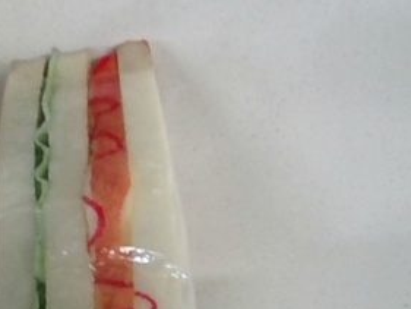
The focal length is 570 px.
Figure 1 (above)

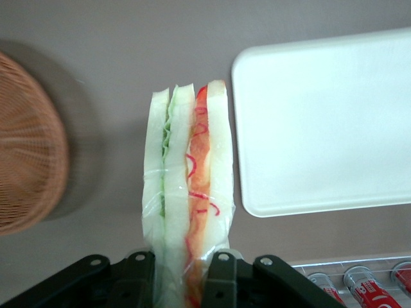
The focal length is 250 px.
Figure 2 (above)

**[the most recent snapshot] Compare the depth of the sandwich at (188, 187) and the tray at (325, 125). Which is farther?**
The tray

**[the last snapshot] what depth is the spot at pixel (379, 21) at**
34.7 cm

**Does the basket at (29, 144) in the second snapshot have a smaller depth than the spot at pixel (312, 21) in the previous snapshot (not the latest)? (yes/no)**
No

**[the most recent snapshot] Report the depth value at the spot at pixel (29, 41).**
36.0 cm

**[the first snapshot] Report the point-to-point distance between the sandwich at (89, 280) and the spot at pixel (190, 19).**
9.7 cm

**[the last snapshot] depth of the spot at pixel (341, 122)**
38.4 cm

